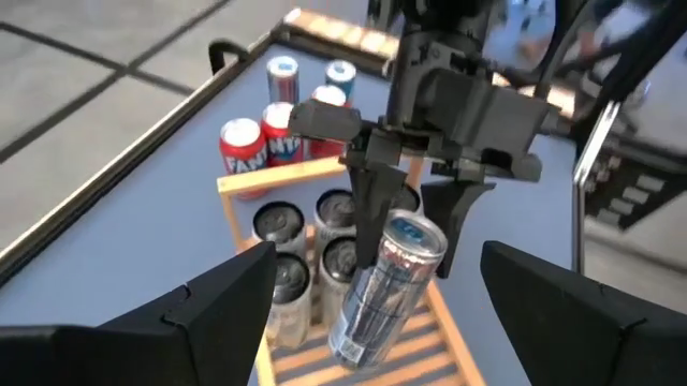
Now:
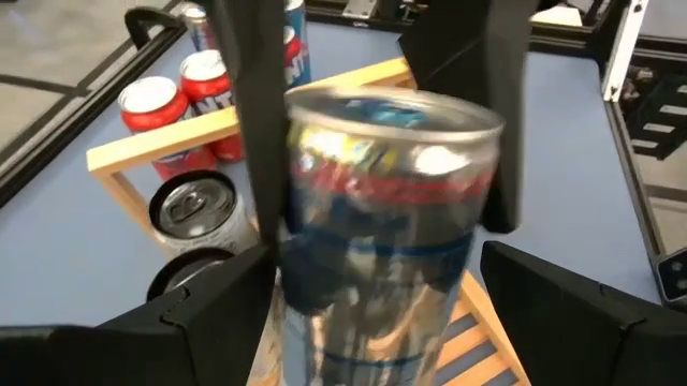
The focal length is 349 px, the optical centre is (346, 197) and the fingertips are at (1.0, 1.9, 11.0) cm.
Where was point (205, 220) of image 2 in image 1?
[285, 234]
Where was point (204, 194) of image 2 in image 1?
[286, 217]
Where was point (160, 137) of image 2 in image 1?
[259, 176]
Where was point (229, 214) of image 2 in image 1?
[298, 233]
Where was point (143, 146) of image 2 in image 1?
[249, 180]
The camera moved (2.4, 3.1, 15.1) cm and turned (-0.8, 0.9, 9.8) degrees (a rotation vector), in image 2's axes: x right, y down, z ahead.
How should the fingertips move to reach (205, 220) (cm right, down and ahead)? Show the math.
Same point in image 1: (285, 234)
Lens distortion: small
With the camera's turn undone = (285, 234) rotated by (0.8, -0.9, -9.8) degrees = (286, 240)
Disparity in x = 286 - 205 = 81 px
Pixels from centre = 286 - 346 = -60 px
Depth = (focal length * move right - pixels from centre * move ahead) / disparity = (349 * 2.4 - (-60) * 15.1) / 81 = (837.6 - (-906)) / 81 = 1743.6 / 81 = 21.5 cm
Right of the camera = (x - centre x) * depth / focal length = (205 - 346) * 21.5 / 349 = -8.7 cm
Down from the camera = (y - centre y) * depth / focal length = (220 - 197) * 21.5 / 349 = 1.4 cm
Offset = (right, down, depth) - fingertips = (-8.7, 1.4, 21.5) - (1.0, 1.9, 11.0) = (-9.7, -0.5, 10.5) cm
Between the fingers? no
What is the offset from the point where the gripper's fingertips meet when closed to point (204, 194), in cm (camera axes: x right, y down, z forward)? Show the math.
Same point in image 1: (286, 217)
Lens distortion: small
With the camera's turn undone = (286, 217) rotated by (0.8, -0.9, -9.8) degrees = (284, 223)
Disparity in x = 284 - 204 = 80 px
Pixels from centre = 284 - 346 = -62 px
Depth = (focal length * move right - pixels from centre * move ahead) / disparity = (349 * 2.4 - (-62) * 15.1) / 80 = (837.6 - (-936.2)) / 80 = 1773.8 / 80 = 22.2 cm
Right of the camera = (x - centre x) * depth / focal length = (204 - 346) * 22.2 / 349 = -9.0 cm
Down from the camera = (y - centre y) * depth / focal length = (194 - 197) * 22.2 / 349 = -0.2 cm
Offset = (right, down, depth) - fingertips = (-9.0, -0.2, 22.2) - (1.0, 1.9, 11.0) = (-10.0, -2.1, 11.2) cm
Between the fingers? no
